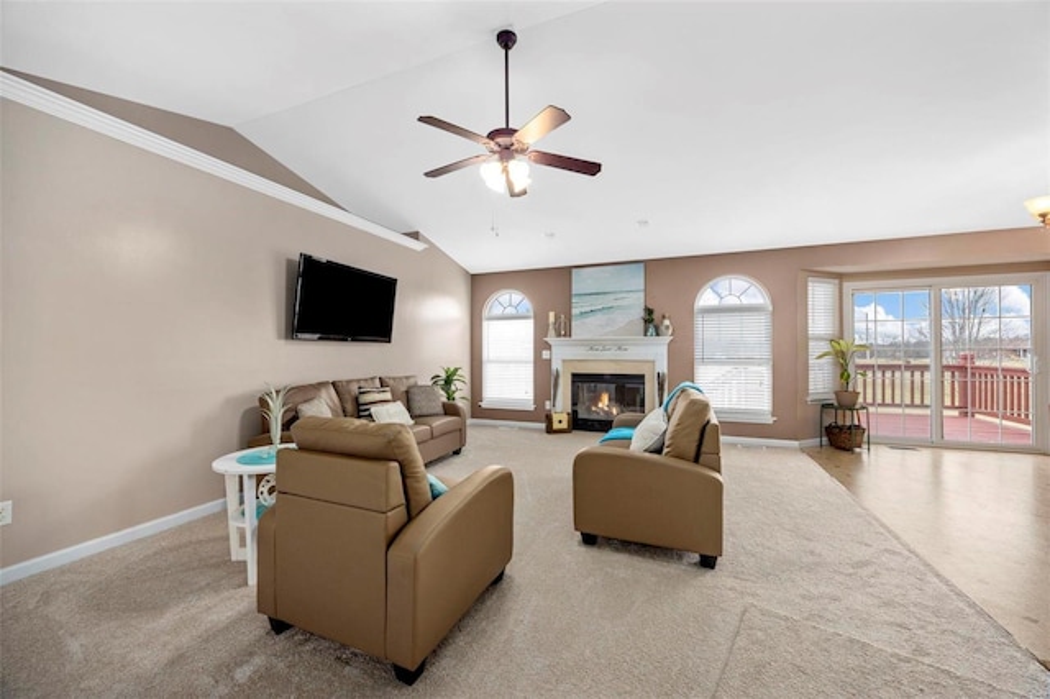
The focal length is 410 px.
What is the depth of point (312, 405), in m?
3.535
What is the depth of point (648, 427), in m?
2.723
